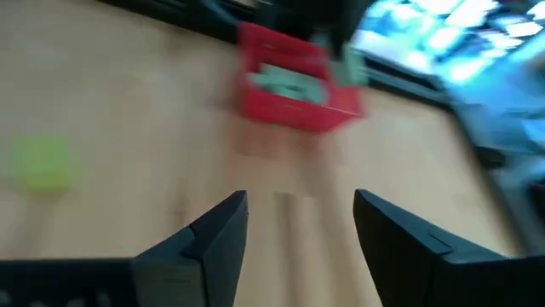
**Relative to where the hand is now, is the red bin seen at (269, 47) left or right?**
left

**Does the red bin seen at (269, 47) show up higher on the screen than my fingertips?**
yes

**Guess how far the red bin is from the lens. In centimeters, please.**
36.3

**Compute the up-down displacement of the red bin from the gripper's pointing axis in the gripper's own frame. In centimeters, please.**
6.0 up

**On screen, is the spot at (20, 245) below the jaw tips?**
yes

